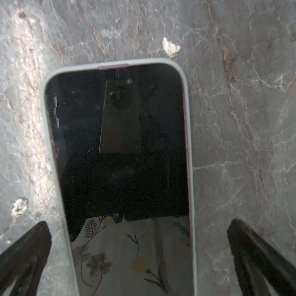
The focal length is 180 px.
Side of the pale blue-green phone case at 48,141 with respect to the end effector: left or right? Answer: Left.
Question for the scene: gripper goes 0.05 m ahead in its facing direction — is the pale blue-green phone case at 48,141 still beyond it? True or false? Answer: False.
